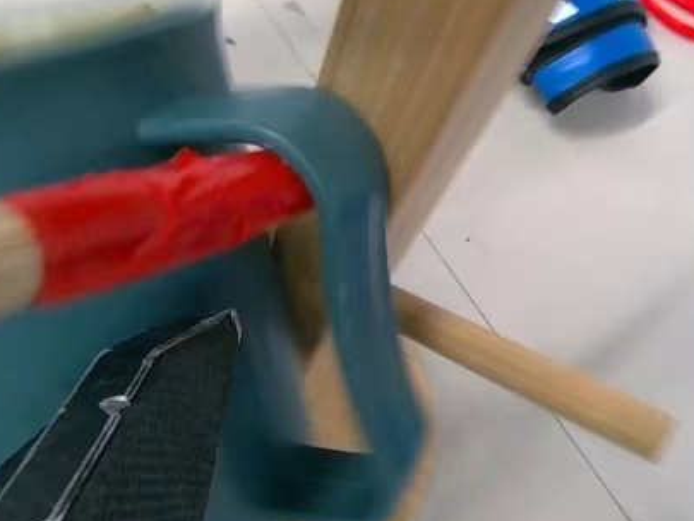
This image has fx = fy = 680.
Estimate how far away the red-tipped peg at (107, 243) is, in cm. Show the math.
Actual size ≈ 1.2 cm
Edges: (90, 175), (118, 285)
Apparent size = √((118 − 90)² + (285 − 175)²) = 114 px
Depth = focal length × actual size / apparent size = 680 × 1.2 / 114 = 7.2 cm
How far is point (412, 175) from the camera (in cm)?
11.4
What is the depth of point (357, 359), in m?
0.105
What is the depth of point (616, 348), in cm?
30.1
